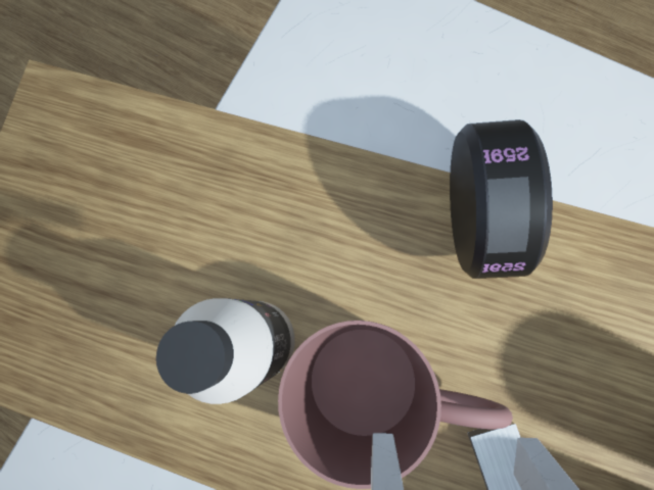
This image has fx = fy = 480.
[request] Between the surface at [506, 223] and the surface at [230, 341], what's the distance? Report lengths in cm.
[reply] 13.8
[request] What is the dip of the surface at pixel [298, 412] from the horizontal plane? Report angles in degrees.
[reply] 86
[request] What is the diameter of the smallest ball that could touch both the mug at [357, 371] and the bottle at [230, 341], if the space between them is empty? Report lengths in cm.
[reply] 0.9
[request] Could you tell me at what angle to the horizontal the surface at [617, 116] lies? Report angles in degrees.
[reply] 0
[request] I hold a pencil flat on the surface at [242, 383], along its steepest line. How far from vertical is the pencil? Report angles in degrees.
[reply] 29
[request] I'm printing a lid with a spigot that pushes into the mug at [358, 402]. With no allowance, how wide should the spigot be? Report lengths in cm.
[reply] 7.5
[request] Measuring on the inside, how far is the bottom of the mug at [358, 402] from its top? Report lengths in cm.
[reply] 6.8
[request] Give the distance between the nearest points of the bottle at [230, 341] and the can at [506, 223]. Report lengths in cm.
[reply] 10.8
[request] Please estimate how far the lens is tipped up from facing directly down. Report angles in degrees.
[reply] 10
